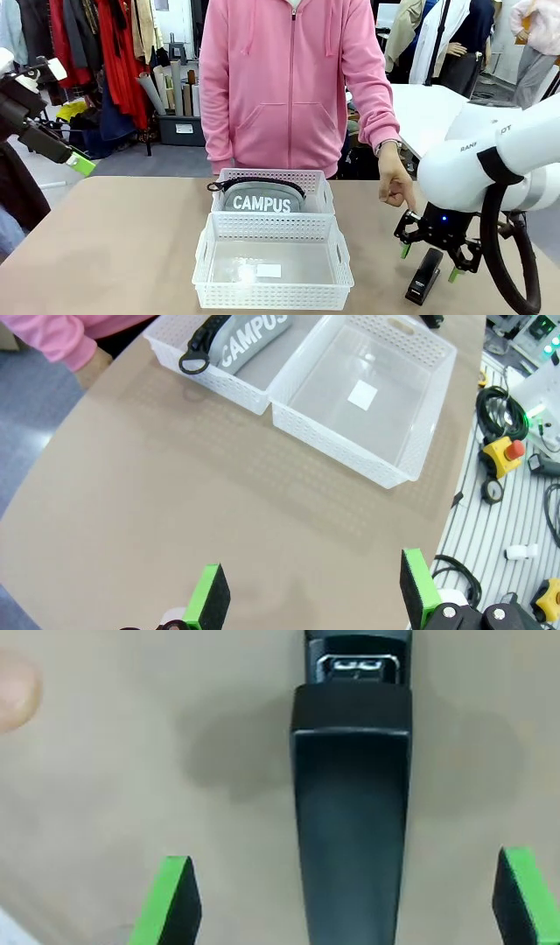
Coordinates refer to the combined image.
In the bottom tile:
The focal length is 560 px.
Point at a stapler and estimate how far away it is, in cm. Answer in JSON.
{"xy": [354, 819], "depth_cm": 13.6}
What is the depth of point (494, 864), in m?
0.202
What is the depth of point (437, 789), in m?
0.190
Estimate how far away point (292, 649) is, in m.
0.174
